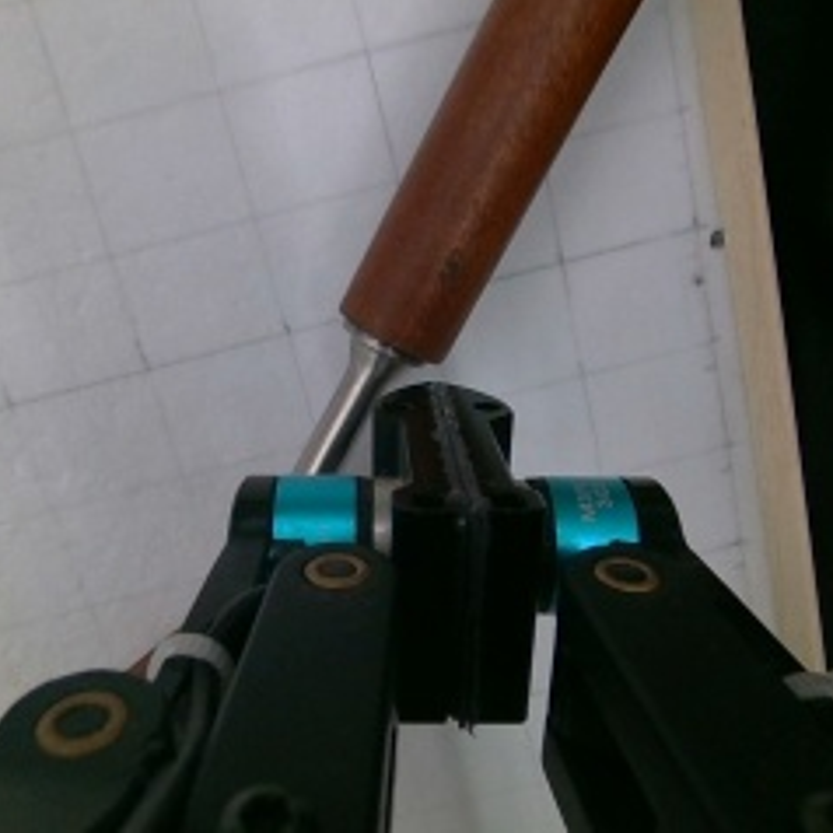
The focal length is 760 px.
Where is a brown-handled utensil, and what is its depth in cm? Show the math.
Location: (491, 159)
Endpoints: (398, 194), (502, 251)
Apparent size = √((502 - 398)² + (251 - 194)²) = 119 px
True size ≈ 1.6 cm
Depth = focal length × true size / apparent size = 760 × 1.6 / 119 = 10.2 cm
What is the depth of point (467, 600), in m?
0.07
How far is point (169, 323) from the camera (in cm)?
12.6
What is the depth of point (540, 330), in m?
0.13
